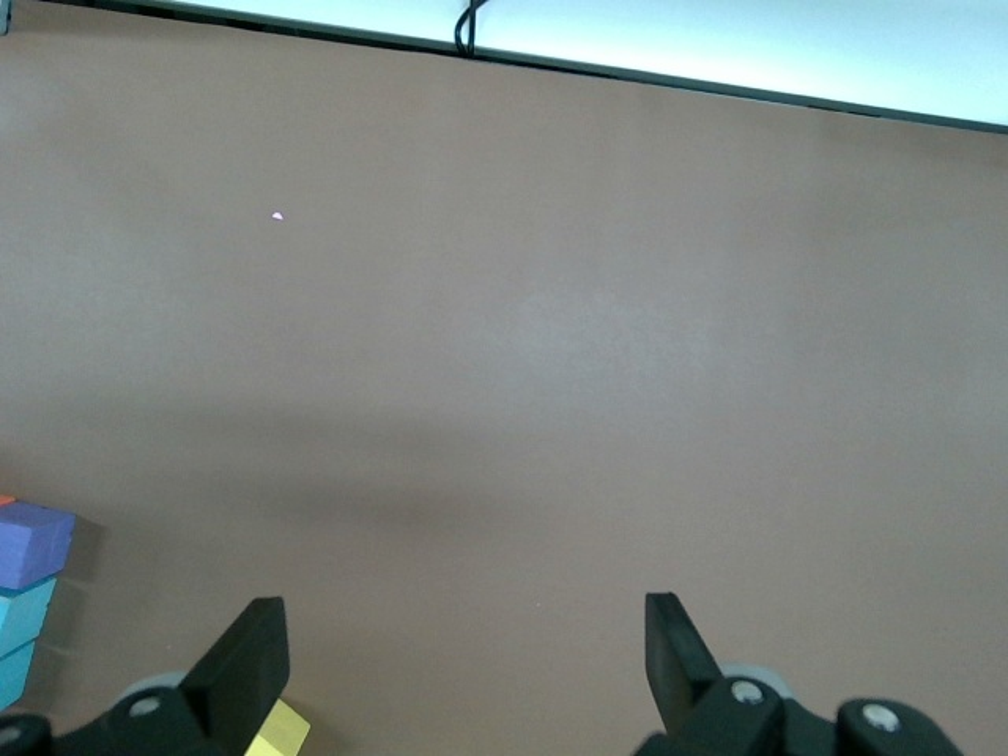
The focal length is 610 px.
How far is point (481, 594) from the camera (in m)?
0.624
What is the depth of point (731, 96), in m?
0.624
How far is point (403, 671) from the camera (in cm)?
62.3
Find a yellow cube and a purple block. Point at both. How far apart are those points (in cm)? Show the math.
Yellow cube: pixel (277, 728), depth ≈ 58.4 cm
Purple block: pixel (37, 534), depth ≈ 56.6 cm
Gap in the image plane ≈ 29.2 cm
Depth gap = 58.4 − 56.6 = 1.8 cm
Straight-line distance = √(gap in the image plane² + depth gap²) = √(29.2² + 1.8²) = 29.3 cm
